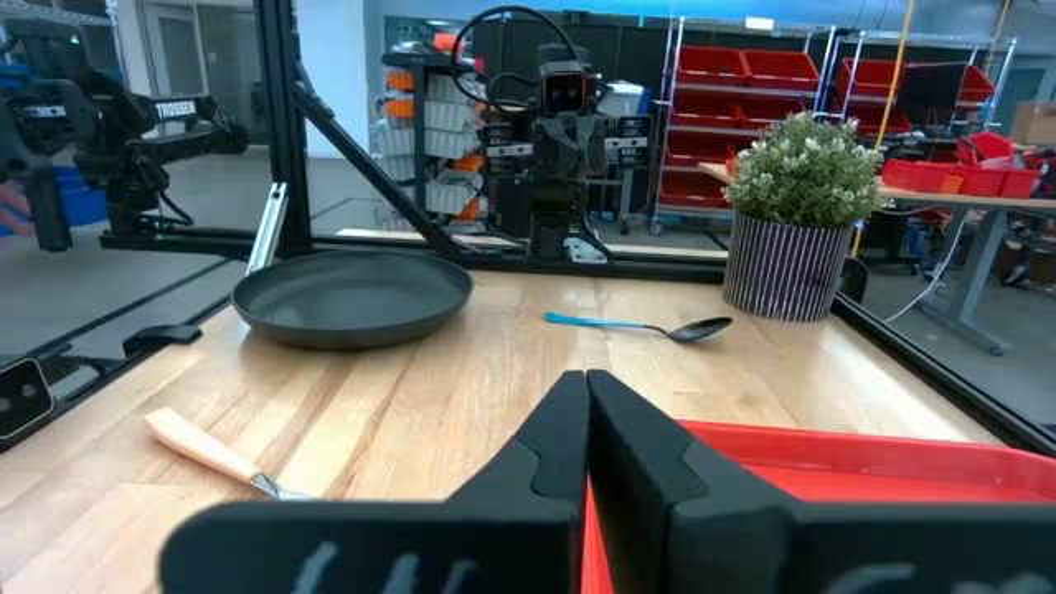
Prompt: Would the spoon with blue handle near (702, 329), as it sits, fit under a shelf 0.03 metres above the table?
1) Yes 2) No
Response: 1

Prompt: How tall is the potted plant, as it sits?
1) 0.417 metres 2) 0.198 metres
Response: 2

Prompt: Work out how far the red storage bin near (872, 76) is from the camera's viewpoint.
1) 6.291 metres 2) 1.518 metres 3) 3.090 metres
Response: 3

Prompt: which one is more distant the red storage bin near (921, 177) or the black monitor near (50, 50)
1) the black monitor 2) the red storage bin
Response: 2

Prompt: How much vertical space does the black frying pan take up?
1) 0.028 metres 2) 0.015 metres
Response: 1

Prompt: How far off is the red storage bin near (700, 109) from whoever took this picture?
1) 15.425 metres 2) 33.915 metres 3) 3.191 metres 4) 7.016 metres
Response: 3

